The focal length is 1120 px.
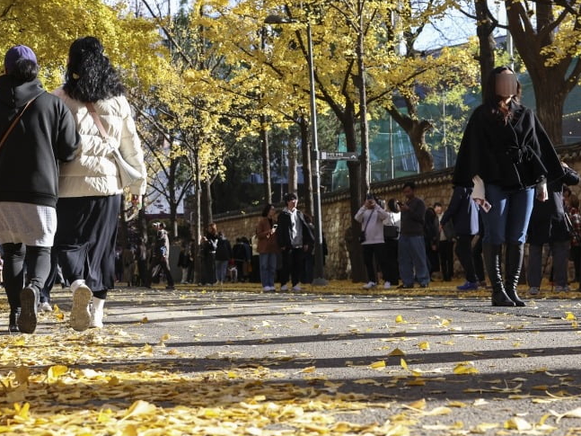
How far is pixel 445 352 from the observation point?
609 centimetres

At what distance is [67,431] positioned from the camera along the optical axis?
3.78 m

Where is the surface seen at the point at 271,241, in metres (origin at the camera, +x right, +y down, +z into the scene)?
(-0.38, 0.47, 22.59)

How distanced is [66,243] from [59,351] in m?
1.44

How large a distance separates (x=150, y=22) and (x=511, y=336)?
40.9 feet

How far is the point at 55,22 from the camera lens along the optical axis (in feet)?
54.0

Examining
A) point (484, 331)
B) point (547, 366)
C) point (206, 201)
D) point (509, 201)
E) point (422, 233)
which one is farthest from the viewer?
point (206, 201)

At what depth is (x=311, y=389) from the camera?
4.72 metres

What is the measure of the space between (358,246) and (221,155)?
19.1m

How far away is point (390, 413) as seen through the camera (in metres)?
4.05

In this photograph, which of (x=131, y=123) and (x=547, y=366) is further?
(x=131, y=123)

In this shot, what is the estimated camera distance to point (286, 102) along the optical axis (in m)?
28.0

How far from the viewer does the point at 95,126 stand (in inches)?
316

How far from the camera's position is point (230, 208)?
180ft

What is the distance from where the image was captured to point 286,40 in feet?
88.9

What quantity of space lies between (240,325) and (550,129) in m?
12.1

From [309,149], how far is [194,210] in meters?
12.3

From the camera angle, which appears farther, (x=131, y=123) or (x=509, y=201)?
(x=509, y=201)

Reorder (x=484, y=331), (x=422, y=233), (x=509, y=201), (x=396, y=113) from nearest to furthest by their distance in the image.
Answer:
(x=484, y=331)
(x=509, y=201)
(x=422, y=233)
(x=396, y=113)

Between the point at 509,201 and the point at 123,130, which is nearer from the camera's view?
the point at 123,130

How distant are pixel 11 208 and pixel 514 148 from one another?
4250 millimetres

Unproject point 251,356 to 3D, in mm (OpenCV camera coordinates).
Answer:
(-219, 778, 6320)

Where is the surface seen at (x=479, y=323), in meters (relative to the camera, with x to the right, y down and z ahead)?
(1.37, 0.76, 8.21)
